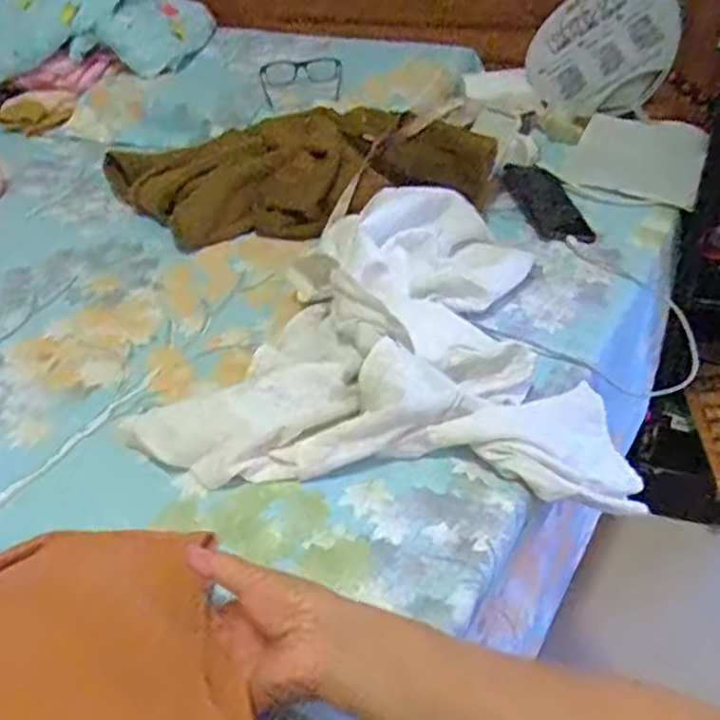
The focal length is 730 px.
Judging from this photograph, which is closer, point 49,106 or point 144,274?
point 144,274

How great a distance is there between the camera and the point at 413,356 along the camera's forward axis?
2.032 feet

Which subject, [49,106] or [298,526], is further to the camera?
[49,106]

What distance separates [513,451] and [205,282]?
435mm

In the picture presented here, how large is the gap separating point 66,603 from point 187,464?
0.496 ft

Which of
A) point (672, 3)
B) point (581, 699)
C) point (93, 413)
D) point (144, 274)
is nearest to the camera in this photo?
point (581, 699)

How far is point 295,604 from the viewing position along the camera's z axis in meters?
0.43

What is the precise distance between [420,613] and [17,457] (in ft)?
1.23

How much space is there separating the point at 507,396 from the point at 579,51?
2.395 ft

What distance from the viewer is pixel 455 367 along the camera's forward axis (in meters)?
0.64

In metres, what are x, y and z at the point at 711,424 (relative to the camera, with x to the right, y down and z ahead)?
(0.551, 0.100, 1.146)

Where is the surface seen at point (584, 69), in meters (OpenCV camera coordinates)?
(0.352, -0.455, 1.148)

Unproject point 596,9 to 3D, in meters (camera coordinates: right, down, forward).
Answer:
(0.350, -0.518, 1.080)

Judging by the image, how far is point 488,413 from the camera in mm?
611

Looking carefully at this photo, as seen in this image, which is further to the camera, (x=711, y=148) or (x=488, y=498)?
(x=711, y=148)

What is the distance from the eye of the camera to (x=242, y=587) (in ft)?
1.43

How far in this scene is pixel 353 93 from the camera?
1.17m

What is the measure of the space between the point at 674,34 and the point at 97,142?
3.007 ft

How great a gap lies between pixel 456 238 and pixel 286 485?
0.36m

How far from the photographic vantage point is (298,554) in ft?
1.79

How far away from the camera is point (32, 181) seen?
111.8cm

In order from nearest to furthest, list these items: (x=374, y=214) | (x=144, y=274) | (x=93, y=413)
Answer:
(x=93, y=413), (x=374, y=214), (x=144, y=274)

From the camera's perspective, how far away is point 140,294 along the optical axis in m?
0.85
